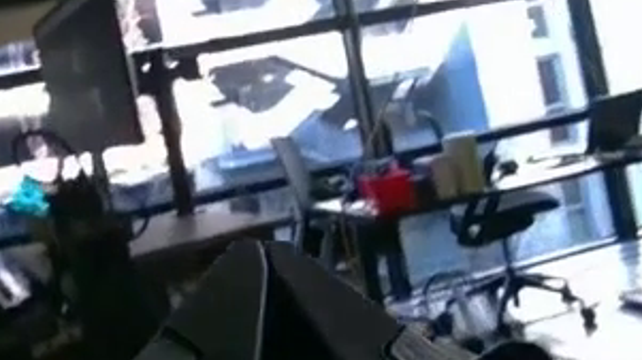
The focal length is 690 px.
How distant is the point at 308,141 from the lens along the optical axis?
12.431 feet

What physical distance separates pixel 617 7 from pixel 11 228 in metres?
3.741

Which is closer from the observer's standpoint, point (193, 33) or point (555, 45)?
point (193, 33)

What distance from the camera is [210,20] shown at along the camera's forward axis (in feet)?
11.744

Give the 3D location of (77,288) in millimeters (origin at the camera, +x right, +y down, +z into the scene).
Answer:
(-216, 97, 592)

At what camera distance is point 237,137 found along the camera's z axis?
365.2 cm

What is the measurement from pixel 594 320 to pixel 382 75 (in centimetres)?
159.8

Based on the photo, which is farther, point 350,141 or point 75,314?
point 350,141

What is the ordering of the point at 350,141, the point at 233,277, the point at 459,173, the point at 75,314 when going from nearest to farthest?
the point at 233,277 < the point at 75,314 < the point at 459,173 < the point at 350,141

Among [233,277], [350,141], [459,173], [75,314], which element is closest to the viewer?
[233,277]

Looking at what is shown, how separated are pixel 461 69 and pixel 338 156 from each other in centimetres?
90.8

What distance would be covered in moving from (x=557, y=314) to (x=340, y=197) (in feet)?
4.105

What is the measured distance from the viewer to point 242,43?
11.960 feet

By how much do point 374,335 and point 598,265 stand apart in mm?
4335

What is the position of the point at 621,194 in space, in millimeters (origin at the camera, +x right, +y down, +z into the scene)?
(1698, 78, 4320)

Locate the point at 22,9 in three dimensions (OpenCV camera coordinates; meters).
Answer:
(-1.447, -0.830, 3.143)

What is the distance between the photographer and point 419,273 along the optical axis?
12.132 feet

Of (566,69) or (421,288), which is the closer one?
(421,288)

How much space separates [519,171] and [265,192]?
4.264 feet

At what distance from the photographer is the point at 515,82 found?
4224mm

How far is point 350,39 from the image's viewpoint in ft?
12.678

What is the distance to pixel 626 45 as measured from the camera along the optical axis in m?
4.506

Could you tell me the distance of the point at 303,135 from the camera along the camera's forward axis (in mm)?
3778
